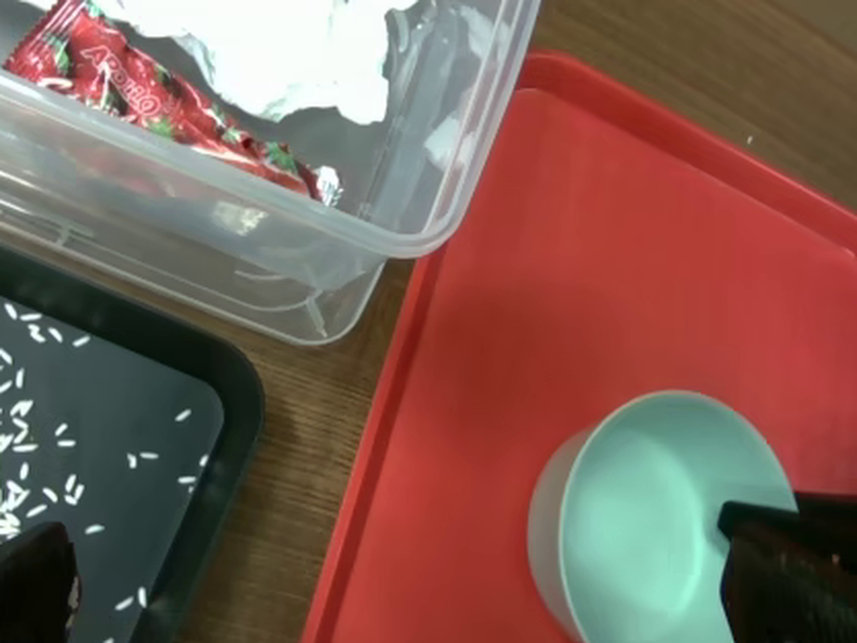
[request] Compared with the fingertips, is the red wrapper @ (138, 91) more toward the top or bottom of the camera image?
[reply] The red wrapper @ (138, 91) is nearer the top of the camera image than the fingertips.
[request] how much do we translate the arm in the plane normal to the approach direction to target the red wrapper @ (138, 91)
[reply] Roughly 4.2 inches to the left and 1.5 inches up.
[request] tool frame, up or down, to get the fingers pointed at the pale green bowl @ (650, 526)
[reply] In the gripper's frame, the vertical direction toward the pale green bowl @ (650, 526) is down.
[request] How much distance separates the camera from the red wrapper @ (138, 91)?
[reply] About 10.3 inches from the camera.
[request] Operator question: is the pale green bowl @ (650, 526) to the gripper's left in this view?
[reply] No
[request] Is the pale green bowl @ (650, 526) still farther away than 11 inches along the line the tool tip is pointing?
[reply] No
